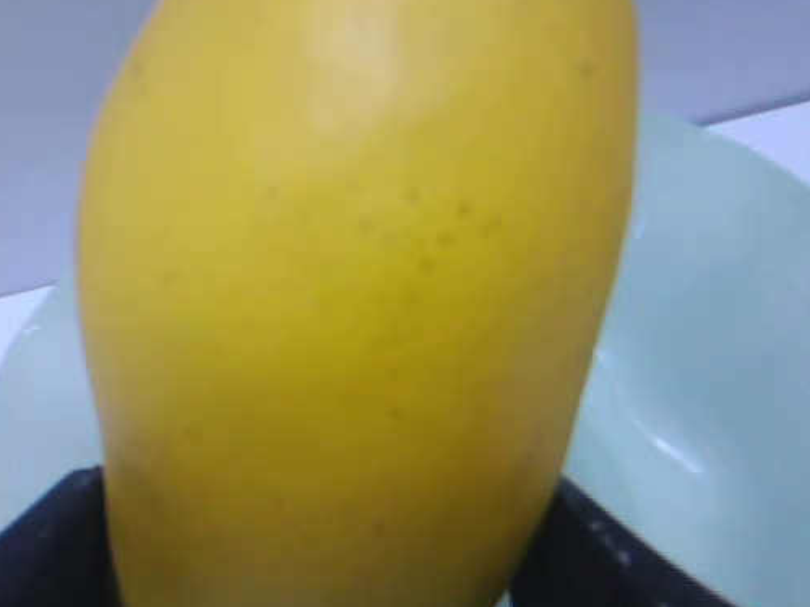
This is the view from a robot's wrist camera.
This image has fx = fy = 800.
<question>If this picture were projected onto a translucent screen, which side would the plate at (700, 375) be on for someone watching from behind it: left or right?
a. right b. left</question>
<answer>b</answer>
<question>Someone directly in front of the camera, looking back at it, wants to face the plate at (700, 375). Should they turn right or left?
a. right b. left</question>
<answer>b</answer>
